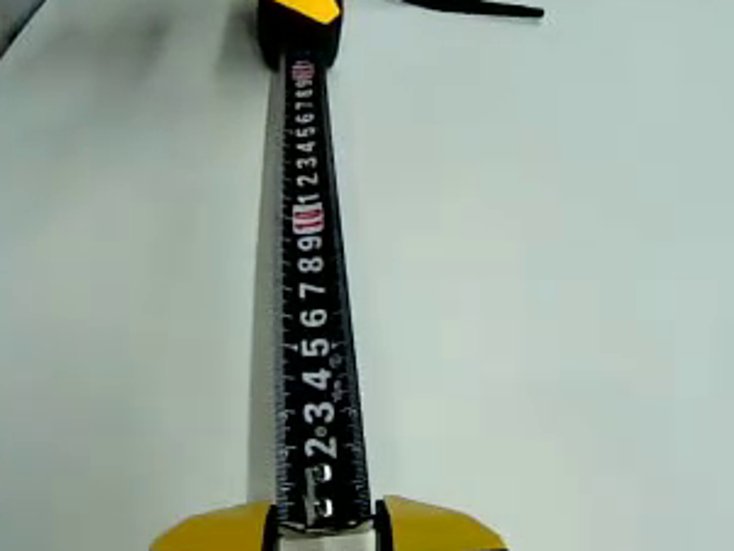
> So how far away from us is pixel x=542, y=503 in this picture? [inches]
5.8 in
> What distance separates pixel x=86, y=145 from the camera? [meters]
0.215 m
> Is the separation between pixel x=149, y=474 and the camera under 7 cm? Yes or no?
No
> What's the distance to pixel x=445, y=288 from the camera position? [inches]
7.4 in
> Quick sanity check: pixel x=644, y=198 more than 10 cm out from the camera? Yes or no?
Yes
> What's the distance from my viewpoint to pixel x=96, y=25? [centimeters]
27.9 cm
